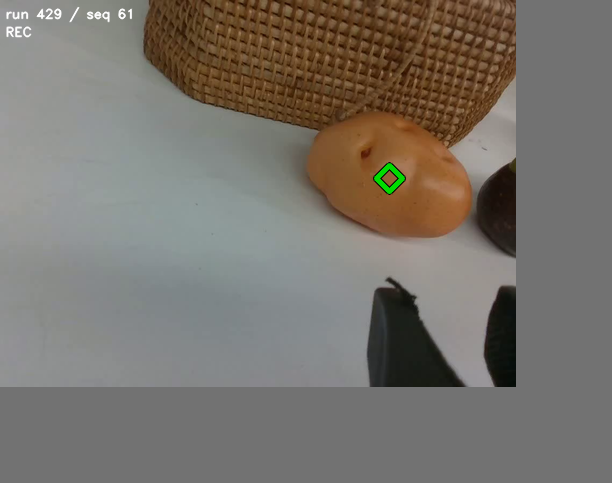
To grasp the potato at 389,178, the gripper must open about 63 mm.
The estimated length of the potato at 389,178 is 92 mm.
